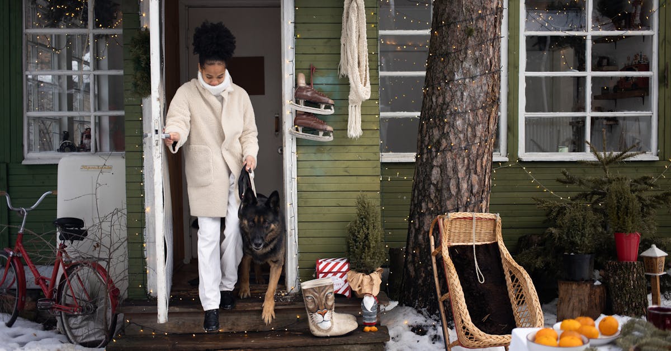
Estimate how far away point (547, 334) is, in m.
2.301
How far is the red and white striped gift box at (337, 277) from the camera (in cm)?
446.5
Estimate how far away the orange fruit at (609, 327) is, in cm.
245.3
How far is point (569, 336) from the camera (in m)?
2.291
